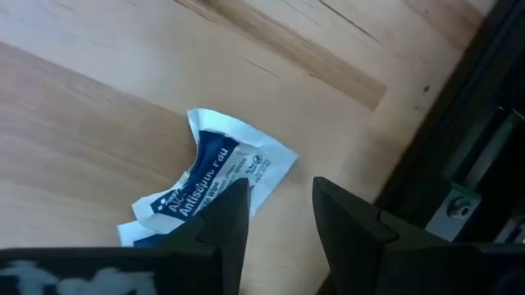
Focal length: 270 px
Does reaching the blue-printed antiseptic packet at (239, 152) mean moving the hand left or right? left
